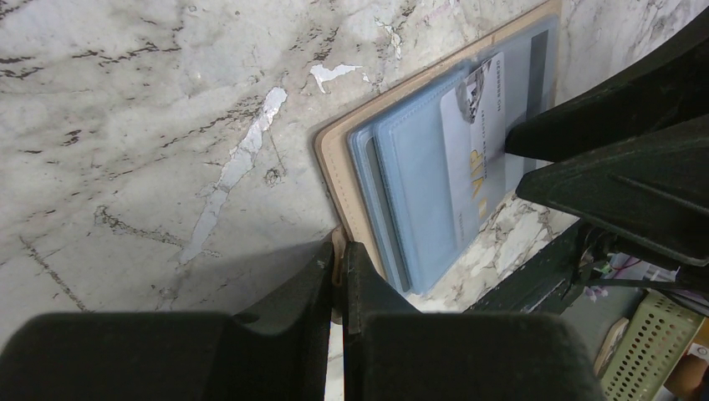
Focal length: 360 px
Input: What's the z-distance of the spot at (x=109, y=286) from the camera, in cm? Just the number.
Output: 10.3
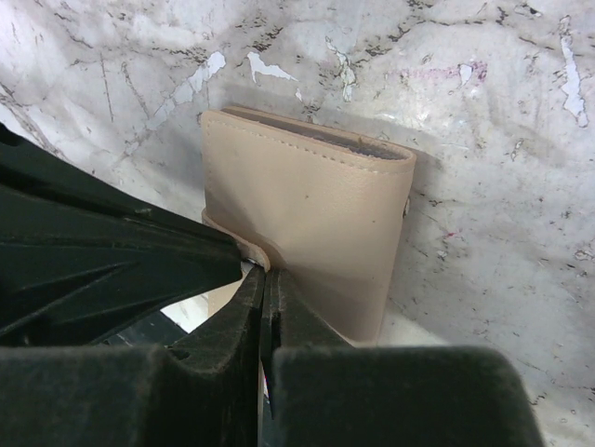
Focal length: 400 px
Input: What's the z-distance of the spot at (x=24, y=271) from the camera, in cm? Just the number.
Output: 11.4
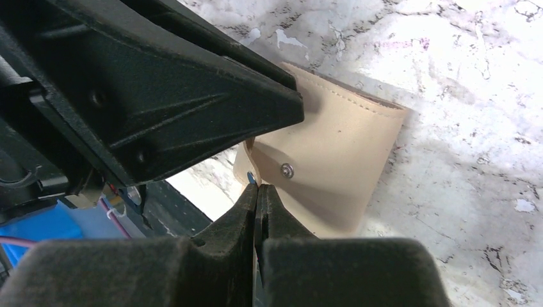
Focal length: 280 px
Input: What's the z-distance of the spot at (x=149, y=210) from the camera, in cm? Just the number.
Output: 33.7
